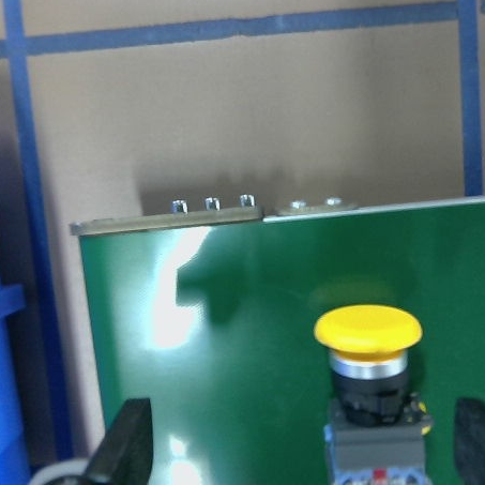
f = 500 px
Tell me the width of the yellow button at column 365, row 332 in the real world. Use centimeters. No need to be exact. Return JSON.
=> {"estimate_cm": 2}
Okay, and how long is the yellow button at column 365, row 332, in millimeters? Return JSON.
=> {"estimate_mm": 44}
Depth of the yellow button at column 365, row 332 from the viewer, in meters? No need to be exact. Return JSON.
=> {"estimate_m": 0.20}
